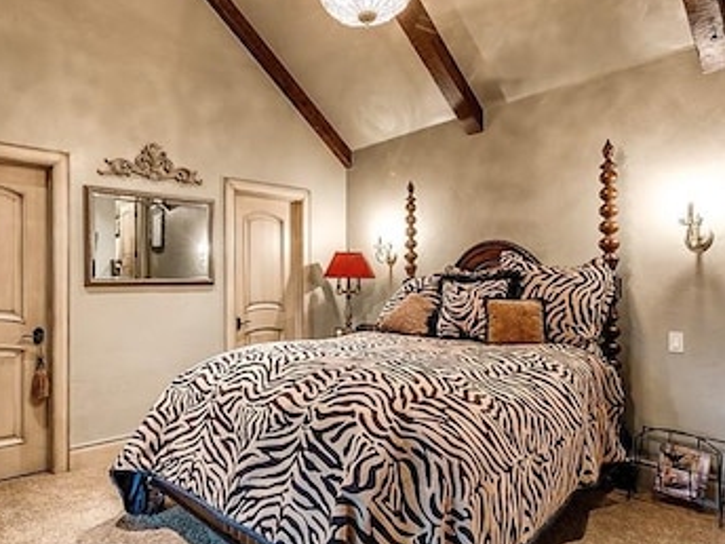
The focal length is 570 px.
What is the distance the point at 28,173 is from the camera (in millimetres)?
3498

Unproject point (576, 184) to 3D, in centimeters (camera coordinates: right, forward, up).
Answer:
(139, 394, 58)

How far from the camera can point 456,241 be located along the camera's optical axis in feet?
15.2

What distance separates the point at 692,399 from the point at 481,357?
4.55 feet

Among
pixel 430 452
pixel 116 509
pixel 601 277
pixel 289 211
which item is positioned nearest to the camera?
pixel 430 452

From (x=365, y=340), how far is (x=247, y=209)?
184 cm

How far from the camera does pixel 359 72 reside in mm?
4638

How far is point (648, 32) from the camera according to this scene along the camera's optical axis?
11.5 ft

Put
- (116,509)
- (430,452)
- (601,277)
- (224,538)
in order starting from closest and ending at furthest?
(430,452)
(224,538)
(116,509)
(601,277)

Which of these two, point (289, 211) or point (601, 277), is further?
point (289, 211)

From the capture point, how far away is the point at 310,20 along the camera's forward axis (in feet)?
14.2

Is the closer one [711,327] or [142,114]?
[711,327]

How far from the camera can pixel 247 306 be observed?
15.6 ft

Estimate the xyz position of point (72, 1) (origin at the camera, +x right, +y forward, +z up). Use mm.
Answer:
(-1938, 3636, 1801)

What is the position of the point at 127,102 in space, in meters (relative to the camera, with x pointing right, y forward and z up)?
(-1.68, 3.91, 1.20)

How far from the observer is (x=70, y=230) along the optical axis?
3.61m

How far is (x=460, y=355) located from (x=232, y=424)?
123 centimetres

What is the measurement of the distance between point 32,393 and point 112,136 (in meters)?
1.80

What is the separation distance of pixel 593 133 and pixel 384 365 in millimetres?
2402

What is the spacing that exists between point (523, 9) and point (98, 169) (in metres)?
2.96

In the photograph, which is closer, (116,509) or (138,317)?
(116,509)

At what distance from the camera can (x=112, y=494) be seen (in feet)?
10.5

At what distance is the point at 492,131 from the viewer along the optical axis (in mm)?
4414
